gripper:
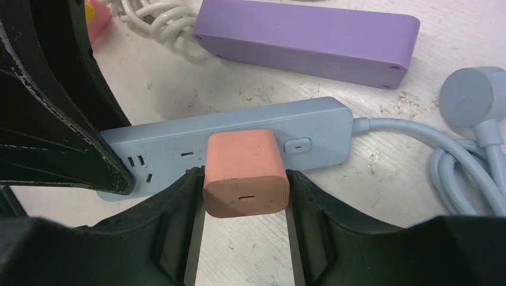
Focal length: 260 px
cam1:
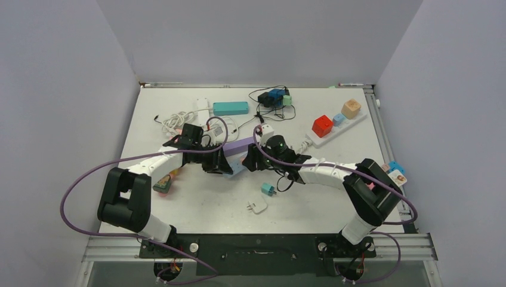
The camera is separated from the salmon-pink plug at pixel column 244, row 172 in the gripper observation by 123mm.
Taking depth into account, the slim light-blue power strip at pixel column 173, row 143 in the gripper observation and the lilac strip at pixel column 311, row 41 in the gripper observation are 110mm apart.
